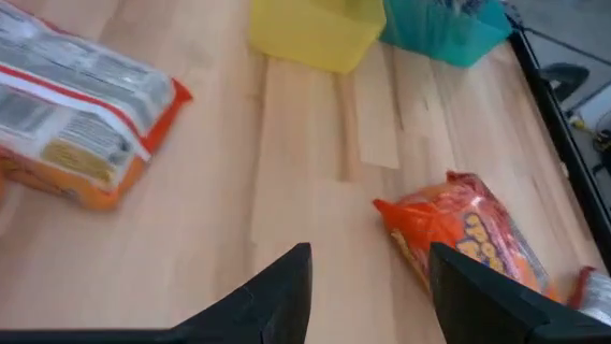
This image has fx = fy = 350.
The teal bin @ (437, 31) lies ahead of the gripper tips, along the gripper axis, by 14.3 inches.
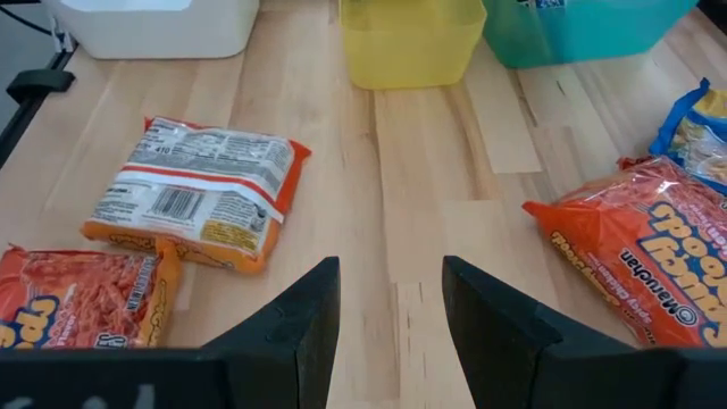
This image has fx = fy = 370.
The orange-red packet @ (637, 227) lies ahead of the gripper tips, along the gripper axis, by 4.3 inches.
